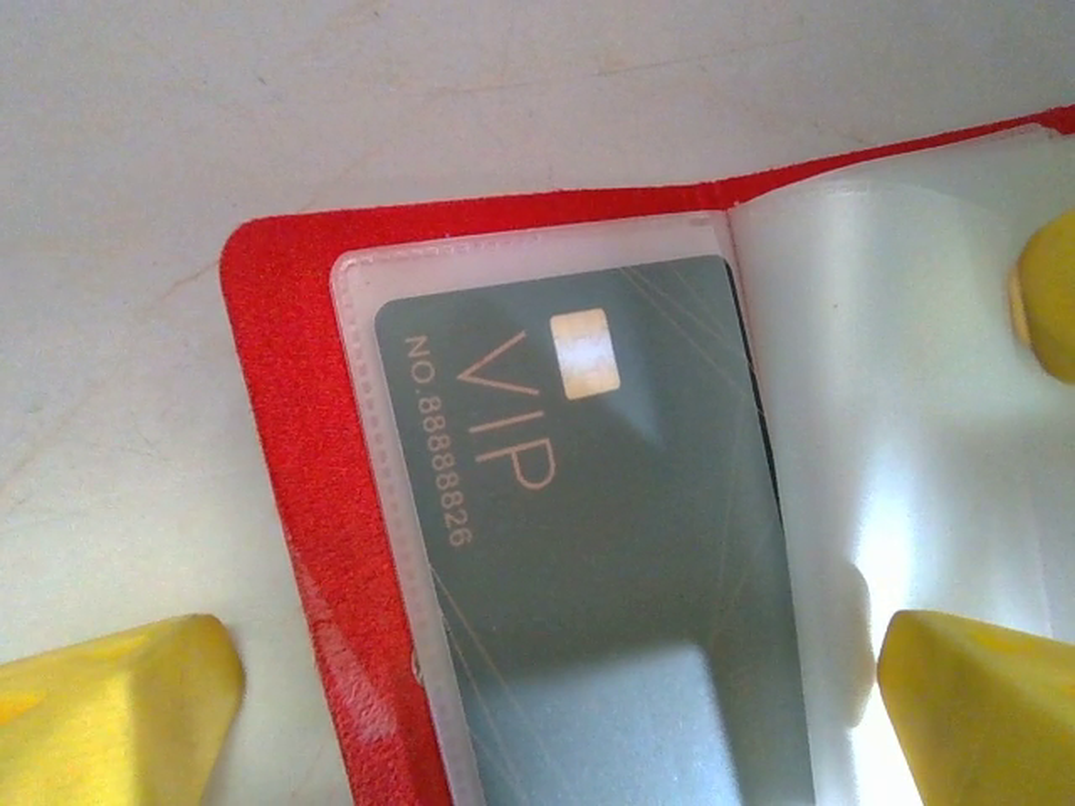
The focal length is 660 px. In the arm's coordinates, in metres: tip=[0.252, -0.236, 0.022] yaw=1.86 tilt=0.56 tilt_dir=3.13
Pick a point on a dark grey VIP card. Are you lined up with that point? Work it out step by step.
Dark grey VIP card: at (571, 556)
Spot straight below the gripper: (549, 647)
Error right in the image: about 0.003 m
Error up in the image: about 0.014 m
Image right, in the arm's axes = (cos(yaw), sin(yaw)) = (cos(1.86), sin(1.86)) = (-0.285, 0.958)
Image up, in the arm's axes = (-sin(yaw), cos(yaw)) = (-0.958, -0.285)
Move = error right * image right + error up * image up = 0.003 * (-0.285, 0.958) + 0.014 * (-0.958, -0.285) = (-0.014, -0.001) m
New position = tip + move = (0.252, -0.236) + (-0.014, -0.001) = (0.238, -0.237) m
Distance to move = sqrt((-0.014)^2 + (-0.001)^2) = 0.014 m
Lined up (within 0.02 m)? 0.014 < 0.02, so yes
